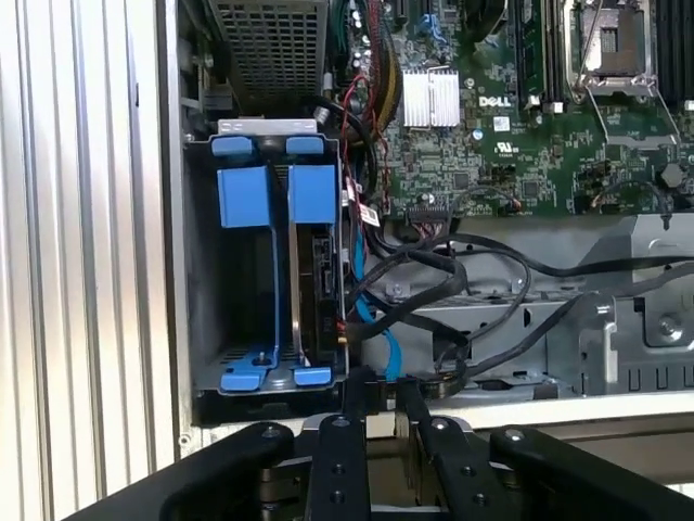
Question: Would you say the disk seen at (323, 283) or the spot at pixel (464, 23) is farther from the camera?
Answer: The spot at pixel (464, 23)

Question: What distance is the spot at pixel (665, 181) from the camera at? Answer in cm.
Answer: 35.2 cm

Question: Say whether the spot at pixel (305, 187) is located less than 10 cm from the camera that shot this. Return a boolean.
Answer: False

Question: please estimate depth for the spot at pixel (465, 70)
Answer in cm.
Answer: 34.2 cm

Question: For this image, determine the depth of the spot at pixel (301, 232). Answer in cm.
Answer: 19.1 cm

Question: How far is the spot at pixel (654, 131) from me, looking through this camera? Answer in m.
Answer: 0.357 m

